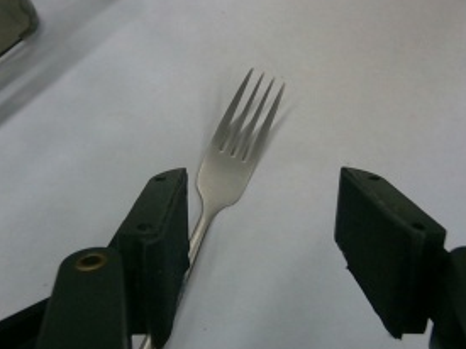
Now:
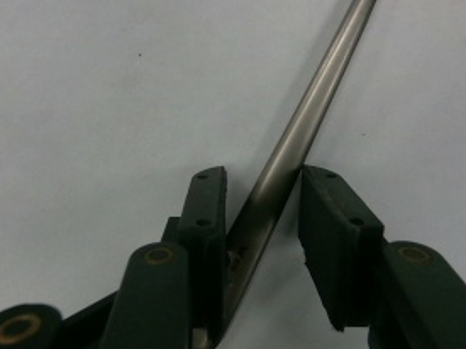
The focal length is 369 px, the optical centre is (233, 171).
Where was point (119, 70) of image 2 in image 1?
[26, 297]
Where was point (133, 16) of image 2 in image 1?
[40, 258]
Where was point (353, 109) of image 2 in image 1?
[195, 312]
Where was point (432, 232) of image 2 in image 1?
out of view
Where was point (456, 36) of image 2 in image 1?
[256, 258]
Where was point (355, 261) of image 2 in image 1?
on the gripper
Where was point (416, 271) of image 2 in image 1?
on the gripper
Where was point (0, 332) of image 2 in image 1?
on the gripper
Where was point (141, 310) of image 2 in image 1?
on the gripper
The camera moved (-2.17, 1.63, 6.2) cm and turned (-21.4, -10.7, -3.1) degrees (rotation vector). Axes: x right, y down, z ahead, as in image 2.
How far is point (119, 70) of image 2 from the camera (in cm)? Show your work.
Match in image 1: (26, 297)
Lens distortion: small
With the camera's turn undone = (26, 297) rotated by (21.4, 10.7, 3.1) degrees = (114, 142)
Disparity in y = 142 - 70 = 72 px
Pixels from centre = 142 - 171 = -29 px
Depth = (focal length * move down - pixels from centre * move ahead) / disparity = (369 * 1.63 - (-29) * 6.2) / 72 = (601.47 - (-179.8)) / 72 = 781.27 / 72 = 10.9 cm
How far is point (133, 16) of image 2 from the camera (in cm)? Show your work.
Match in image 1: (40, 258)
Lens distortion: small
With the camera's turn undone = (40, 258) rotated by (21.4, 10.7, 3.1) degrees = (123, 109)
Disparity in y = 109 - 16 = 93 px
Pixels from centre = 109 - 171 = -62 px
Depth = (focal length * move down - pixels from centre * move ahead) / disparity = (369 * 1.63 - (-62) * 6.2) / 93 = (601.47 - (-384.4)) / 93 = 985.87 / 93 = 10.6 cm
